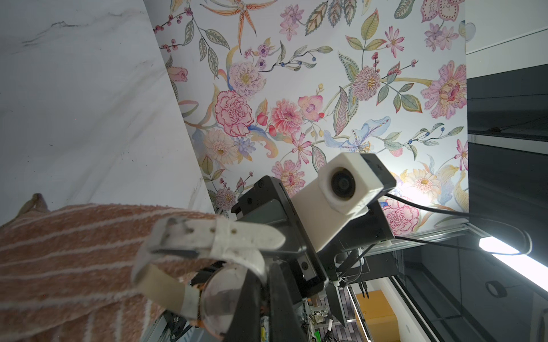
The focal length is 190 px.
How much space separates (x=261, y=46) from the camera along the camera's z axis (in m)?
0.632

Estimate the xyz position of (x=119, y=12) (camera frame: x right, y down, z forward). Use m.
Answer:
(-0.346, -0.329, 0.436)

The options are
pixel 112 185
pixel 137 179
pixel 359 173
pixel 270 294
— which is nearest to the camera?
pixel 270 294

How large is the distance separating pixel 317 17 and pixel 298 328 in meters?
0.749

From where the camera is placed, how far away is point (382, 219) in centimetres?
18.9

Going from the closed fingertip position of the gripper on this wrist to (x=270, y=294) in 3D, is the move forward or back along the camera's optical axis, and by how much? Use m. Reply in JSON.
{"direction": "back", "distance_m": 0.022}

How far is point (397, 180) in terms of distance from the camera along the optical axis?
715 millimetres

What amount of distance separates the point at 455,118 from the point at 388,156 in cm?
24.2

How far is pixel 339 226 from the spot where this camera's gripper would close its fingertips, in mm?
71

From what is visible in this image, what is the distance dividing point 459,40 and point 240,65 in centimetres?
70.2

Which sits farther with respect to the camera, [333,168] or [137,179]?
[137,179]

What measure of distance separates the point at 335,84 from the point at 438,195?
1.820 feet

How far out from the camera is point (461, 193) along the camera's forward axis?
0.718 metres

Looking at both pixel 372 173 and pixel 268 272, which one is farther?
pixel 372 173

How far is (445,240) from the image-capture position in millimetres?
749

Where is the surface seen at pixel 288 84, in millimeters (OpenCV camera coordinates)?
(58, -263, 655)

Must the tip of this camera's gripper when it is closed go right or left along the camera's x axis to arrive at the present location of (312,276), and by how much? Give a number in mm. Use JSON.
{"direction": "right", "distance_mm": 33}

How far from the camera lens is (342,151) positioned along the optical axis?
2.297ft

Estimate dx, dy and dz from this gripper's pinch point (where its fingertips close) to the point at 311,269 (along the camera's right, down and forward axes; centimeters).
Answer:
(3.3, 2.7, 6.0)

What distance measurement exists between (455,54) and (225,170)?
2.788 ft

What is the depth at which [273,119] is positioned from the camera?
0.682 m

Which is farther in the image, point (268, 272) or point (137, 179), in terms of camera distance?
point (137, 179)

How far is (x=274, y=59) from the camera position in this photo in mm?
639

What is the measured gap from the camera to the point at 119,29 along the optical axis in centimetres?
42.5

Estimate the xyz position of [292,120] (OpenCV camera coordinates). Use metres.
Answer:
(0.076, -0.153, 0.682)

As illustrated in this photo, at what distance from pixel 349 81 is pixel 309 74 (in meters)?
0.135

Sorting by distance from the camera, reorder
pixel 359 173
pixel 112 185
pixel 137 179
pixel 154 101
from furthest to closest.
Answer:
1. pixel 154 101
2. pixel 137 179
3. pixel 112 185
4. pixel 359 173
